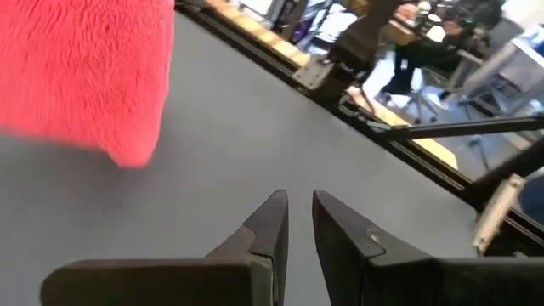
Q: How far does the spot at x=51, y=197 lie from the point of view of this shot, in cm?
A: I'd say 26.5 cm.
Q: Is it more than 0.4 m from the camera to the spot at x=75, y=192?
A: No.
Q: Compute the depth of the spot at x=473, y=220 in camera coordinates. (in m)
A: Estimated at 0.522 m.
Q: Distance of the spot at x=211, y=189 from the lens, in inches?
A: Somewhere near 13.6 in.
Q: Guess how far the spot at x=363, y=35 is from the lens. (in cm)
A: I'd estimate 47.0 cm.
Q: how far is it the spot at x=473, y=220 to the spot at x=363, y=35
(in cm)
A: That's roughly 40.6 cm.
